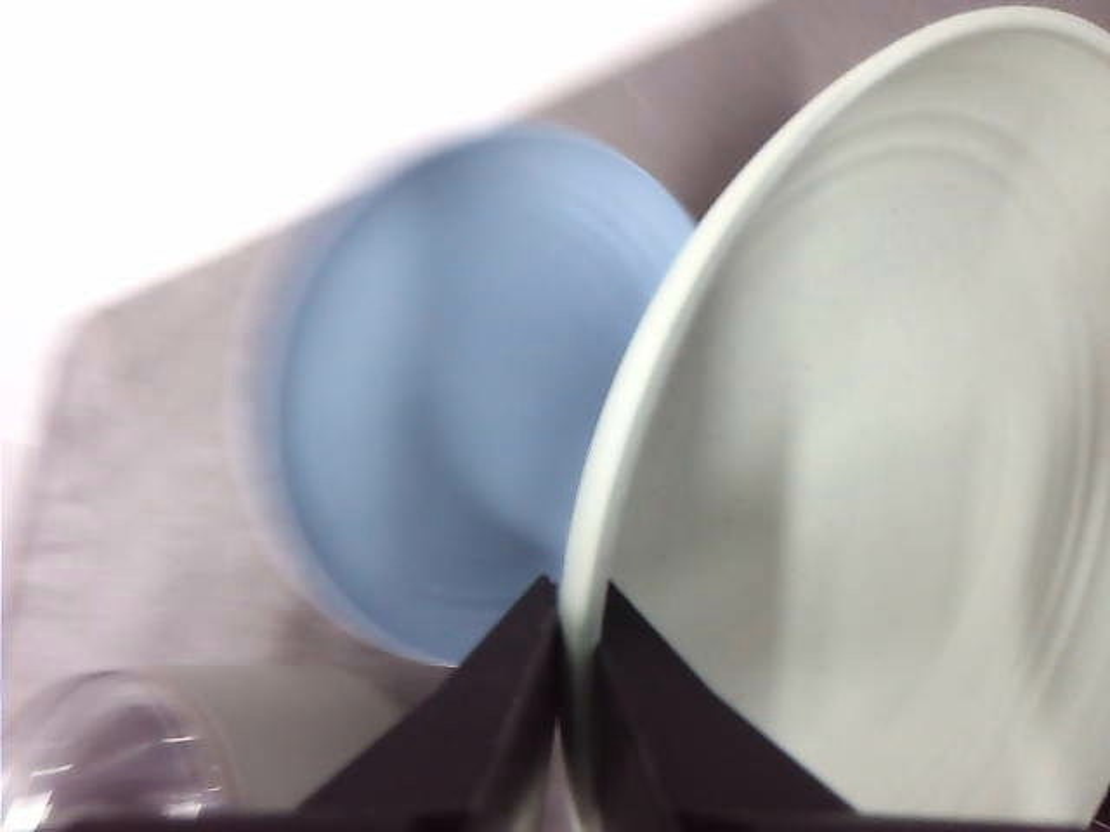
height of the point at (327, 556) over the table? 147 millimeters.
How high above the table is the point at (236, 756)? 123 millimeters.
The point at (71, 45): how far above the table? 184 millimeters.
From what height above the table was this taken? 317 millimeters.
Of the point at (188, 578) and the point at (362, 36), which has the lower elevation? The point at (188, 578).
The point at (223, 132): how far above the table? 83 millimeters.
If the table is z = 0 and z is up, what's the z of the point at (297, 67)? 94 millimeters.
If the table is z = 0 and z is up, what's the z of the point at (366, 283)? 162 millimeters.
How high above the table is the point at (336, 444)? 153 millimeters.
